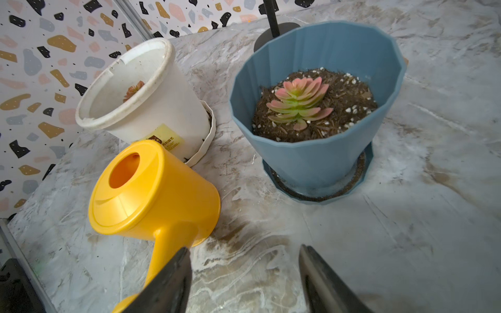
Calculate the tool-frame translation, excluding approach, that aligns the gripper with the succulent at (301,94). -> 5.3 centimetres to the right, 6.1 centimetres up.
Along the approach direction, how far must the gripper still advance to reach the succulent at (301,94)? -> Approx. 12.0 centimetres.
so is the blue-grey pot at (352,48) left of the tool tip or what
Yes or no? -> No.
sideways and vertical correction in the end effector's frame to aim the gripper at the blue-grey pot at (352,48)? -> 10.1 centimetres to the right, 9.9 centimetres up.
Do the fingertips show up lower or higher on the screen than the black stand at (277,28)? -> Lower.
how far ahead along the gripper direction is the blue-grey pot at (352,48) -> Approx. 13.4 centimetres.
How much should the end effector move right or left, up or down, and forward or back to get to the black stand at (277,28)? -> 6.1 centimetres to the right, 14.5 centimetres up, 37.9 centimetres forward.
